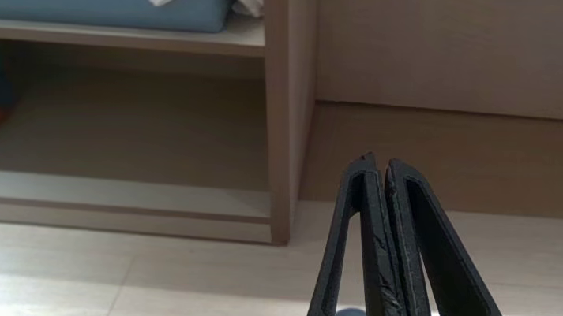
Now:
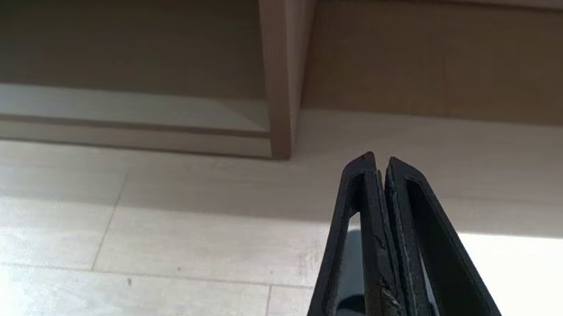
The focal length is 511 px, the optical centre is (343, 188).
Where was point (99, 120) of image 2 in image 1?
[113, 206]
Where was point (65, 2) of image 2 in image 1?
[90, 106]
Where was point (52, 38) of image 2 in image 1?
[76, 135]
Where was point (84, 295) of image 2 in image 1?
out of view
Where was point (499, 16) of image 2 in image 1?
[477, 123]
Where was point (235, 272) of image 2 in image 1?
out of view
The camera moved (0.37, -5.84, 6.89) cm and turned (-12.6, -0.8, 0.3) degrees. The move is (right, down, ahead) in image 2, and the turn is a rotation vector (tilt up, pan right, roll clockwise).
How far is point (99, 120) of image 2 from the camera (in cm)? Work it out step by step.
Match in image 1: (113, 206)
Lens distortion: small
Corrected for the turn = (113, 206) rotated by (12.6, 0.8, -0.3) degrees = (118, 94)
Disparity in y = 94 − 120 = -26 px
Pixels from centre = 94 − 188 = -94 px
Depth = (focal length × move down − pixels from centre × move ahead) / disparity = (511 × (-5.84) − (-94) × 6.89) / (-26) = (-2984.24 − (-647.66)) / (-26) = -2336.58 / (-26) = 89.9 cm
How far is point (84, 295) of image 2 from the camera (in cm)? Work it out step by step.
Match in image 1: out of view, so can't triangulate
Depth by eye ≈ 78.6 cm
